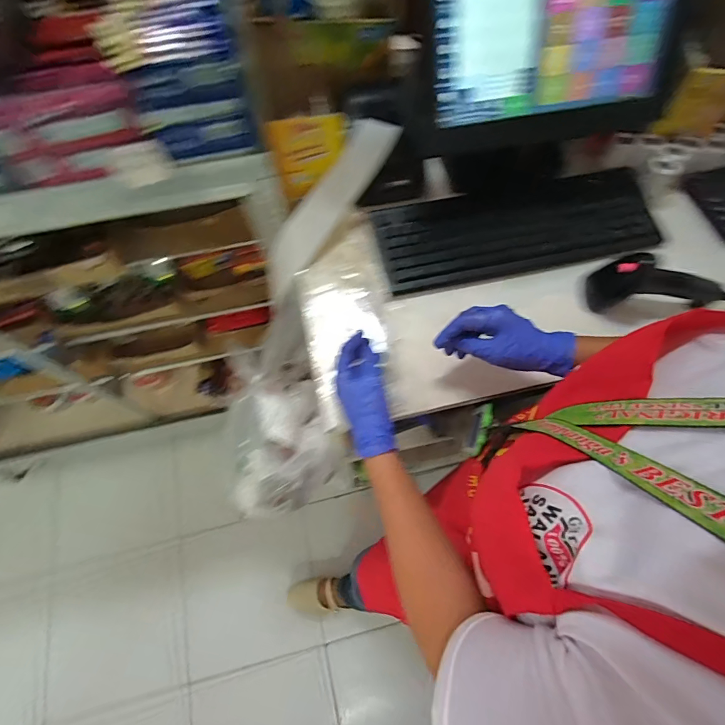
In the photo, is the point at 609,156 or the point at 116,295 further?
the point at 116,295

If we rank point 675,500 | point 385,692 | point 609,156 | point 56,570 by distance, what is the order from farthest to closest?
point 56,570, point 385,692, point 609,156, point 675,500

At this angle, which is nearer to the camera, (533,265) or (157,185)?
(157,185)

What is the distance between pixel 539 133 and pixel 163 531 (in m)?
1.498

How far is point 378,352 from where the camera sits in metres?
0.530

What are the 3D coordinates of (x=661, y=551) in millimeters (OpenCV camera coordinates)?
(136, 86, 178)

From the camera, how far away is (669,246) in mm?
606

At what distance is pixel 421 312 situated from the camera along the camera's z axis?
575 millimetres

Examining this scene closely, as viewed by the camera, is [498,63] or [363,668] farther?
[363,668]

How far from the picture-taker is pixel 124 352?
104.6 centimetres

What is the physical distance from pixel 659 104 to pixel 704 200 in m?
0.200

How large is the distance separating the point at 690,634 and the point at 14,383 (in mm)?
1456

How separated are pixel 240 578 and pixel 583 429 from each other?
50.40 inches

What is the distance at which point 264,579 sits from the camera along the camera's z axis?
4.103 ft

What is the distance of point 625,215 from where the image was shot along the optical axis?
0.614 metres

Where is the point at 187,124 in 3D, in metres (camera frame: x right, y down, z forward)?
(-0.185, -0.253, 0.418)

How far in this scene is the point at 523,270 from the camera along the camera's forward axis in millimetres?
597

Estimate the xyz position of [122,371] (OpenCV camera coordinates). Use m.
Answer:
(-0.660, 0.024, 1.089)

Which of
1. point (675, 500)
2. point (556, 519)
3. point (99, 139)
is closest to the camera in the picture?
point (675, 500)

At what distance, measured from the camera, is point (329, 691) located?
116.5 cm

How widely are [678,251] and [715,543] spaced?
23.57 inches

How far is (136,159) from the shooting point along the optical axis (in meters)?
0.442

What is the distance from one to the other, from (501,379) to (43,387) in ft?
4.230
